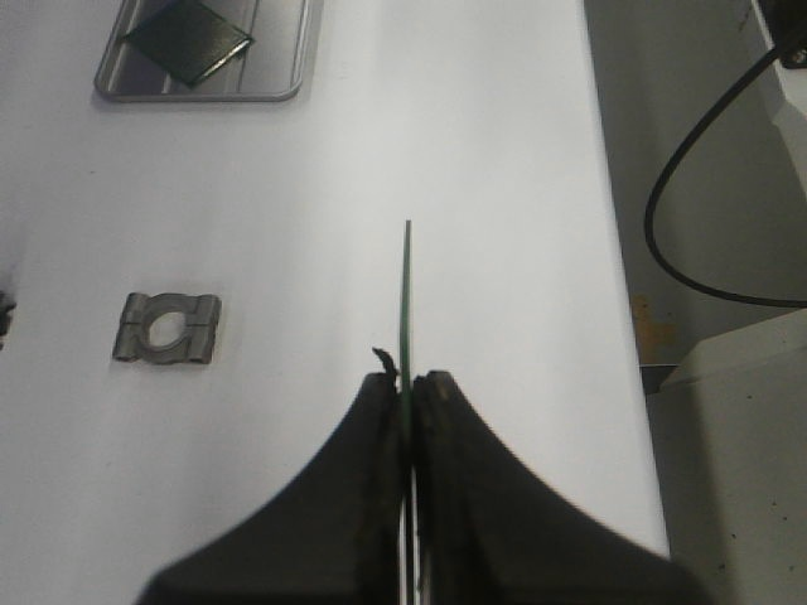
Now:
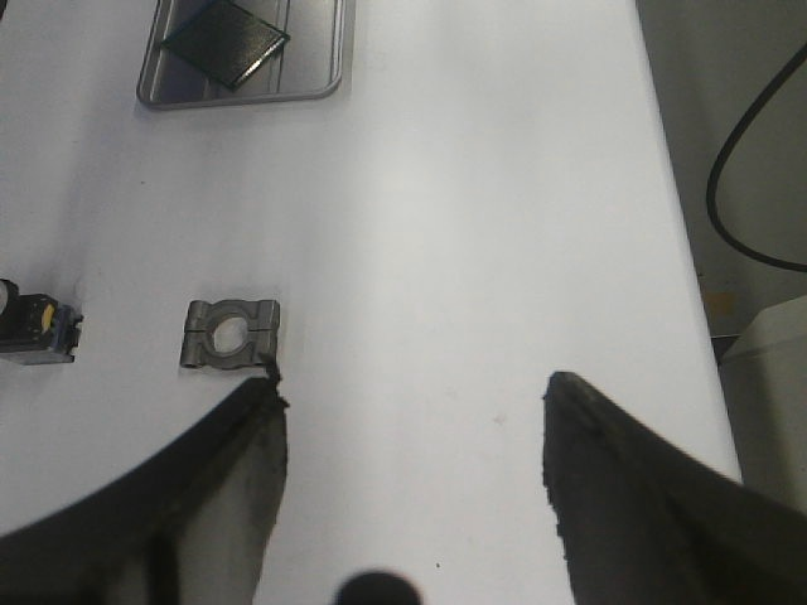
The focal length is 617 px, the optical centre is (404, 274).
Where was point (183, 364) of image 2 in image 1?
[115, 357]
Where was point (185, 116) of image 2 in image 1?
[142, 109]
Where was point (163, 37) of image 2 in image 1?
[126, 31]
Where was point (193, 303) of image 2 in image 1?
[131, 295]
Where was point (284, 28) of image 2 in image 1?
[249, 31]
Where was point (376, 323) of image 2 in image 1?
[317, 325]
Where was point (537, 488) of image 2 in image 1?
hidden
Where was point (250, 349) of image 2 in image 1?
[185, 344]
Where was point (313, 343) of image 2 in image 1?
[251, 342]
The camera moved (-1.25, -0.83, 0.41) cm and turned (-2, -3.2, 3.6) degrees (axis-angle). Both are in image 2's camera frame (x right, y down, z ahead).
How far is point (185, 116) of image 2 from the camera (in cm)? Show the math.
In image 1: (142, 109)
Lens distortion: small
Without the rotation = (142, 109) rotated by (2, 3.2, -3.6) degrees = (169, 105)
Disparity in x = 169 − 185 = -16 px
Pixels from centre = 169 − 404 = -235 px
Depth = (focal length × move right − pixels from centre × move ahead) / disparity = (617 × (-1.25) − (-235) × 0.41) / (-16) = (-771.25 − (-96.35)) / (-16) = -674.9 / (-16) = 42.2 cm
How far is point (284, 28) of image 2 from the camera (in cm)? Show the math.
In image 1: (249, 31)
Lens distortion: small
Without the rotation = (249, 31) rotated by (2, 3.2, -3.6) degrees = (268, 18)
Disparity in x = 268 − 284 = -16 px
Pixels from centre = 268 − 404 = -136 px
Depth = (focal length × move right − pixels from centre × move ahead) / disparity = (617 × (-1.25) − (-136) × 0.41) / (-16) = (-771.25 − (-55.76)) / (-16) = -715.49 / (-16) = 44.7 cm
